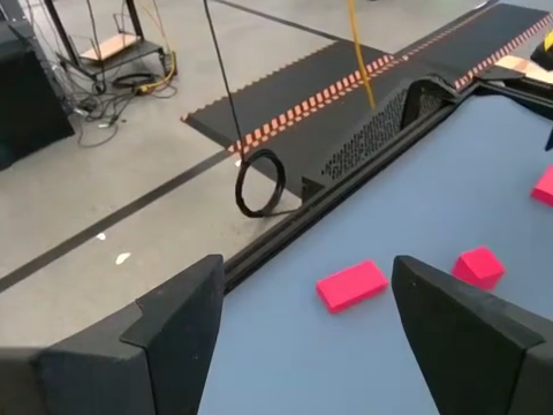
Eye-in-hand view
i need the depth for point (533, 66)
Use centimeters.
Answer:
66.4 centimeters
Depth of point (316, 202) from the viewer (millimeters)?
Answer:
432 millimeters
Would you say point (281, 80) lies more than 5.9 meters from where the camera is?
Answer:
nope
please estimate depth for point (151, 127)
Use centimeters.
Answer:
226.3 centimeters
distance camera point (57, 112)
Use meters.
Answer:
2.106 meters
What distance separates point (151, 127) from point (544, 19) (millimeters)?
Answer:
3240 millimeters
